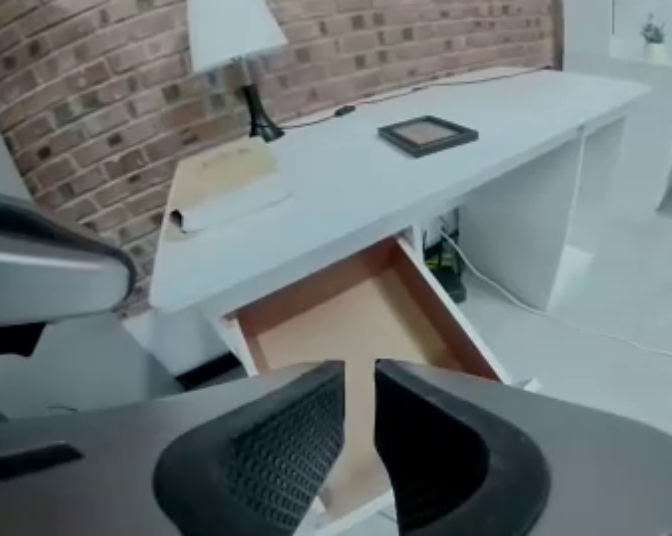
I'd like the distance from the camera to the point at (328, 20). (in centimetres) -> Estimated at 67.4 centimetres.
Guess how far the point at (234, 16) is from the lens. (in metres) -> Maybe 0.446 metres.
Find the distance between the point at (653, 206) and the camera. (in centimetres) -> Its depth is about 98.9 centimetres.
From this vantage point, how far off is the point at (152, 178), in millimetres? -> That's 738 millimetres.
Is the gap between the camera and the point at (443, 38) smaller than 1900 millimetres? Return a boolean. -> True
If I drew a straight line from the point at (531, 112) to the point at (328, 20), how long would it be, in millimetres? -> About 606 millimetres, straight-line.
